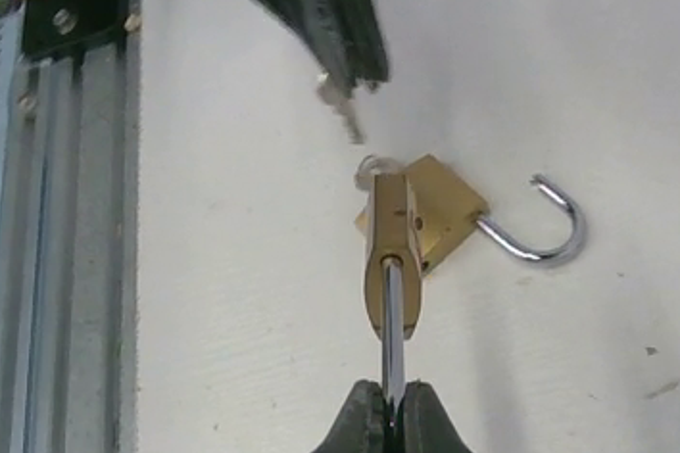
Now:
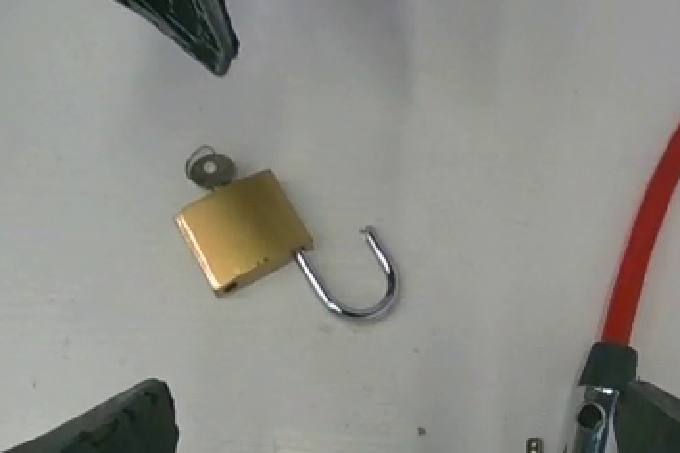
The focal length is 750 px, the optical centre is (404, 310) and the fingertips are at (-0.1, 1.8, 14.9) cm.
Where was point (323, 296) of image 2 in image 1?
[512, 249]
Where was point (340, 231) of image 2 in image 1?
[511, 190]
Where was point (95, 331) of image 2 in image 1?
[313, 344]
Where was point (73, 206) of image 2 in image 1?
[270, 245]
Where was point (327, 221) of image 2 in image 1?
[496, 185]
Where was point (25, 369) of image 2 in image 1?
[263, 394]
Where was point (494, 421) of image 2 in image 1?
out of view
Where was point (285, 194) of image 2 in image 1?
[450, 171]
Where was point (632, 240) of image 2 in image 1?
out of view
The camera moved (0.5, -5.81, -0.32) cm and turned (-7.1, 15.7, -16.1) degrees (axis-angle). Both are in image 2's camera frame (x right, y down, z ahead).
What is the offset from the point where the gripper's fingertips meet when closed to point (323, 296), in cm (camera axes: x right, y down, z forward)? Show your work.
Same point in image 1: (512, 249)
Lens distortion: small
With the camera's turn undone = (512, 249) rotated by (7.1, -15.7, 16.1) degrees = (334, 159)
Disparity in y = 159 − 296 = -137 px
Pixels from centre = 159 − 310 = -151 px
Depth = (focal length × move down − pixels from centre × move ahead) / disparity = (750 × (-5.81) − (-151) × (-0.32)) / (-137) = (-4357.5 − 48.32) / (-137) = -4405.82 / (-137) = 32.2 cm
Right of the camera = (x − centre x) × depth / focal length = (323 − 404) × 32.2 / 750 = -3.5 cm
Down from the camera = (y − centre y) × depth / focal length = (296 − 310) × 32.2 / 750 = -0.6 cm
Offset = (right, down, depth) − fingertips = (-3.5, -0.6, 32.2) − (-0.1, 1.8, 14.9) = (-3.4, -2.4, 17.3) cm
Would the fingertips close on that exact spot? no
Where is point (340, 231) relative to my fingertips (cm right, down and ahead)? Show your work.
Same point in image 1: (511, 190)
Lens distortion: small
With the camera's turn undone = (511, 190) rotated by (7.1, -15.7, 16.1) degrees = (350, 101)
Disparity in y = 101 − 231 = -130 px
Pixels from centre = 101 − 310 = -209 px
Depth = (focal length × move down − pixels from centre × move ahead) / disparity = (750 × (-5.81) − (-209) × (-0.32)) / (-130) = (-4357.5 − 66.88) / (-130) = -4424.38 / (-130) = 34.0 cm
Right of the camera = (x − centre x) × depth / focal length = (340 − 404) × 34.0 / 750 = -2.9 cm
Down from the camera = (y − centre y) × depth / focal length = (231 − 310) × 34.0 / 750 = -3.6 cm
Offset = (right, down, depth) − fingertips = (-2.9, -3.6, 34.0) − (-0.1, 1.8, 14.9) = (-2.8, -5.4, 19.1) cm
Would the fingertips close on that exact spot? no
